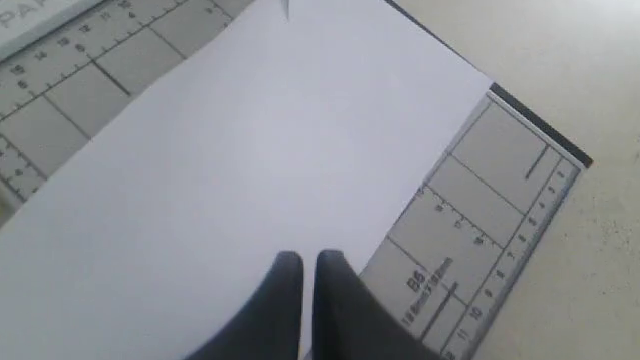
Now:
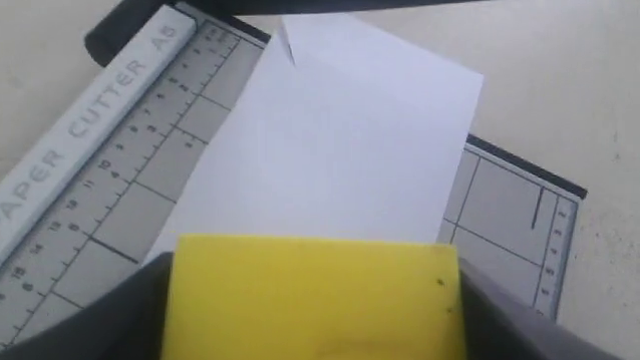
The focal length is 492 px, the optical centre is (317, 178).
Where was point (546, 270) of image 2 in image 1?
[528, 219]
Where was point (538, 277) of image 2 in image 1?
[518, 223]
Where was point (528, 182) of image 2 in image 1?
[534, 136]
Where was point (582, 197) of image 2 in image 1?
[586, 165]
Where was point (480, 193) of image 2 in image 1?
[482, 132]
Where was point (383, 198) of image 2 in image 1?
[384, 111]
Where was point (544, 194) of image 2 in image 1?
[547, 151]
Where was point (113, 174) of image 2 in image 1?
[131, 15]
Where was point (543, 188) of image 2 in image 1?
[548, 145]
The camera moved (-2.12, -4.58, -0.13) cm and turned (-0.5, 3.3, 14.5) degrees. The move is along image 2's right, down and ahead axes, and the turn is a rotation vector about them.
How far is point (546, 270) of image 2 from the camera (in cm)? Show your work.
In image 1: (528, 219)
Lens distortion: small
Corrected for the turn = (528, 219) rotated by (0.5, -3.3, -14.5) degrees = (498, 164)
Parallax in y = 164 - 270 = -106 px
Pixels from centre = 164 - 178 = -14 px
Depth = (focal length * move down - pixels from centre * move ahead) / parallax = (492 * (-4.58) - (-14) * (-0.13)) / (-106) = (-2253.36 - 1.82) / (-106) = -2255.18 / (-106) = 21.3 cm
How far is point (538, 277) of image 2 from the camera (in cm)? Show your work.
In image 1: (518, 223)
Lens distortion: small
Corrected for the turn = (518, 223) rotated by (0.5, -3.3, -14.5) degrees = (490, 171)
Parallax in y = 171 - 277 = -106 px
Pixels from centre = 171 - 178 = -7 px
Depth = (focal length * move down - pixels from centre * move ahead) / parallax = (492 * (-4.58) - (-7) * (-0.13)) / (-106) = (-2253.36 - 0.91) / (-106) = -2254.27 / (-106) = 21.3 cm
